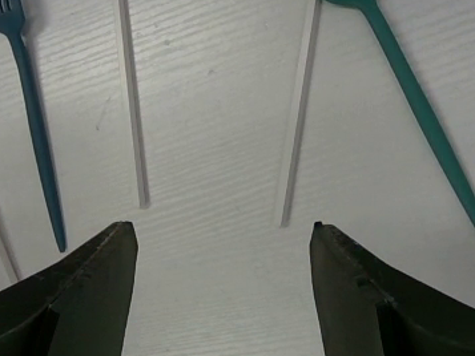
Q1. Assume the blue fork near (4, 9) stays where it is. Does the gripper need to move right to align with it?
A1. No.

Q2. Would going 0.081 meters forward take the gripper's fingertips beyond the blue fork near (4, 9)?
A2. No.

